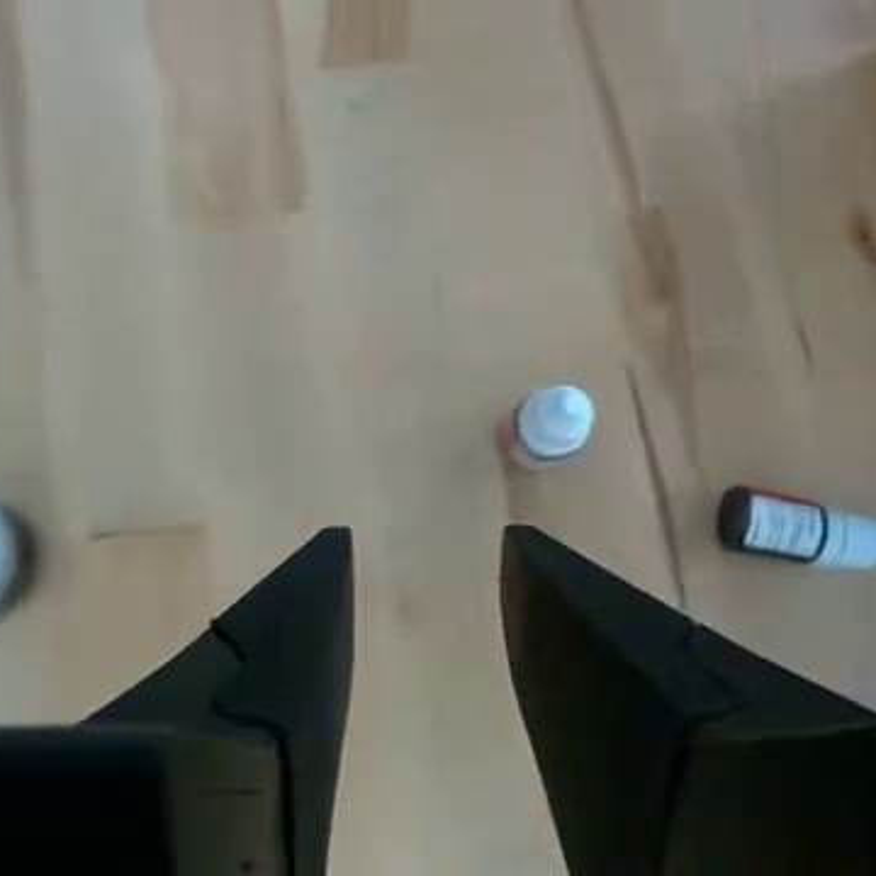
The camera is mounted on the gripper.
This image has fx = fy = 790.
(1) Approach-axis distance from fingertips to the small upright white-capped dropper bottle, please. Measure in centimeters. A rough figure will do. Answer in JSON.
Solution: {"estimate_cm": 9}
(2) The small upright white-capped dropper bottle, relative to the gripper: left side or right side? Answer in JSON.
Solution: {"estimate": "right"}
